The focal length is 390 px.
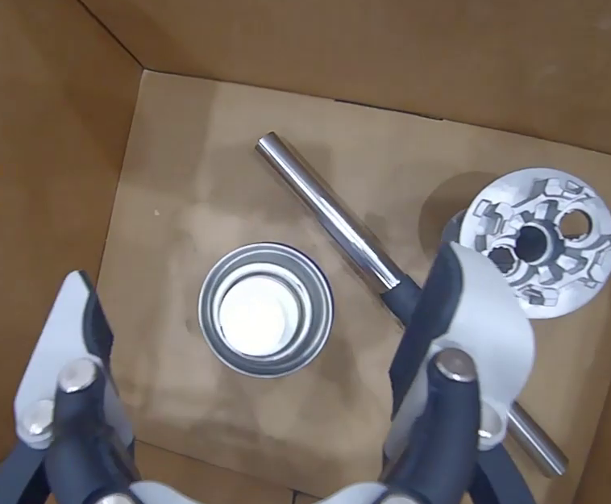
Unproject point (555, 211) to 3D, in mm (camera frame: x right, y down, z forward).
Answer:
(94, -14, 151)

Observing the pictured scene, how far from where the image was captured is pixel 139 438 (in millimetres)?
220

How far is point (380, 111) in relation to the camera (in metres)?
0.211

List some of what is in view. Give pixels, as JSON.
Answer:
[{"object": "upright round silver tin", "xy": [266, 319]}]

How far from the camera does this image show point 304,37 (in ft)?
0.514

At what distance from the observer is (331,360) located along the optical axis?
0.212 m

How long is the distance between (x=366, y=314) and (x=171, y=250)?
0.115 metres

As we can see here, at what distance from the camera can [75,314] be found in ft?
0.303

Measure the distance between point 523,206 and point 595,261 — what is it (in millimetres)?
32

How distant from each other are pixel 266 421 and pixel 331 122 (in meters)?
0.167

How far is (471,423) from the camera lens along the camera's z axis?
0.241ft

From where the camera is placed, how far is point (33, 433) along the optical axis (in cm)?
7.1

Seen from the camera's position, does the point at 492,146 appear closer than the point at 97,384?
No

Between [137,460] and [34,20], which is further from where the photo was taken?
[137,460]

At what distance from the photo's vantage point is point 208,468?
0.696 ft

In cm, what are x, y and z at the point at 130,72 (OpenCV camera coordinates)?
(-9.9, -9.8, 20.7)

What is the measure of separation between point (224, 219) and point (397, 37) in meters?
0.126

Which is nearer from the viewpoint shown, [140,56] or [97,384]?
[97,384]
